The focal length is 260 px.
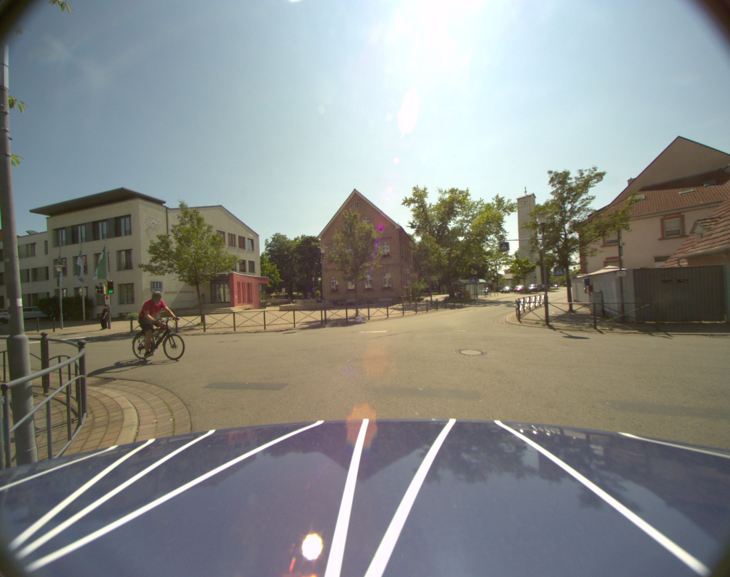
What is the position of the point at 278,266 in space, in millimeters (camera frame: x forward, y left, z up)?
(52183, 17891, 4976)

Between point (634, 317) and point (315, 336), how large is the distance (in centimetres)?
1226

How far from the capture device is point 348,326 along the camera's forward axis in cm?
1495

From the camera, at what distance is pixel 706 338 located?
768 cm

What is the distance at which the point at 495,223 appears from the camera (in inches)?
1174

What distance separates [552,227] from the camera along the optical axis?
14.0 metres

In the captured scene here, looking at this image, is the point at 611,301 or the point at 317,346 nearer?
the point at 317,346

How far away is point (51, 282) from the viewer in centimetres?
3255

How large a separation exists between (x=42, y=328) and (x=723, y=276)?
3954 centimetres

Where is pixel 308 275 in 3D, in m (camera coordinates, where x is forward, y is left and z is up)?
(54.61, 12.38, 3.36)

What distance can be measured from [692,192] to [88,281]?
5703 centimetres

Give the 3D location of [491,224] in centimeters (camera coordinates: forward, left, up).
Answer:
(3571, -1736, 932)

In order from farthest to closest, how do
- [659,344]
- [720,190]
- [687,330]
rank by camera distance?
[720,190], [687,330], [659,344]

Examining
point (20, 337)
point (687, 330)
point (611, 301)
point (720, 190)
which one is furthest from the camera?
point (720, 190)

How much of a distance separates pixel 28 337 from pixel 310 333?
17723mm

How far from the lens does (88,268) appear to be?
2641cm

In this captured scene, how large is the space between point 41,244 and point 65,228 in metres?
11.3

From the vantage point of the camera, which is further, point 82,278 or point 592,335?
point 82,278

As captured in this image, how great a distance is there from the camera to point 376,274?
33881 mm

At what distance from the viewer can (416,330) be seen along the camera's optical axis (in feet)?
35.6

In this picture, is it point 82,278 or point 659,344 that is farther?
point 82,278

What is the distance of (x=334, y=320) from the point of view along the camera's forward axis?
57.4ft

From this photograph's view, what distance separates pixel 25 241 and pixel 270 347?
50.0m
